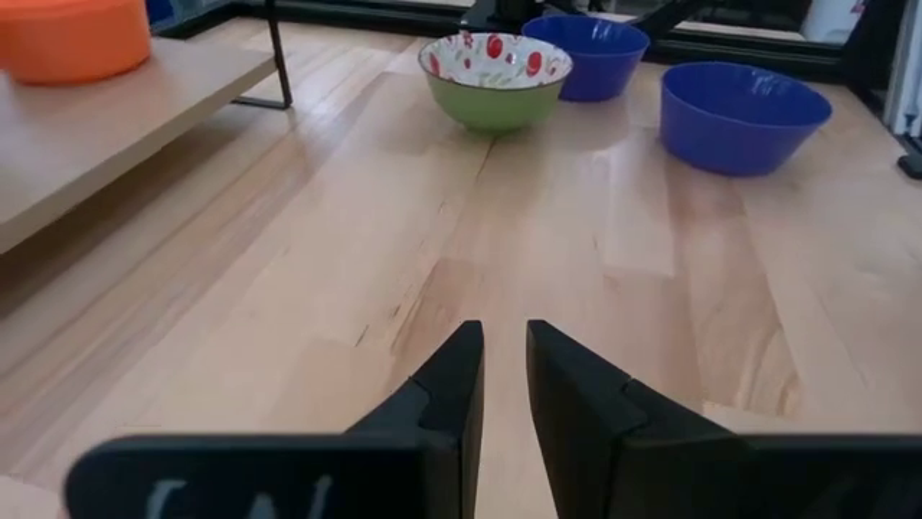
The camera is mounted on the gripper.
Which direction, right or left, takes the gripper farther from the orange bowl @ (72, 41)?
Right.
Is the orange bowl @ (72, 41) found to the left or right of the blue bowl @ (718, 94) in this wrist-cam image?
Left.
